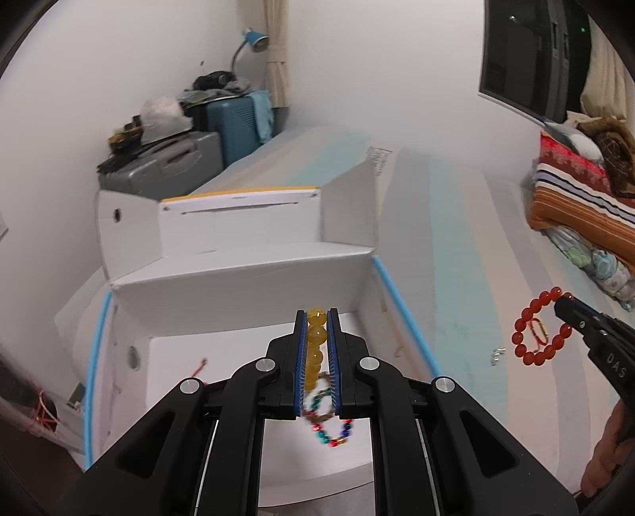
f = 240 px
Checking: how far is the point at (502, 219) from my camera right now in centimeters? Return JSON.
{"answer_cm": 69.1}
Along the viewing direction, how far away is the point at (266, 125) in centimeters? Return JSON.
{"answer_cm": 102.3}
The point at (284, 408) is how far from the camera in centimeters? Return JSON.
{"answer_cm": 6.2}
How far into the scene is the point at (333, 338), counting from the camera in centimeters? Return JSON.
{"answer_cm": 9.6}
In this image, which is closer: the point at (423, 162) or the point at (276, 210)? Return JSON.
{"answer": "point at (276, 210)"}
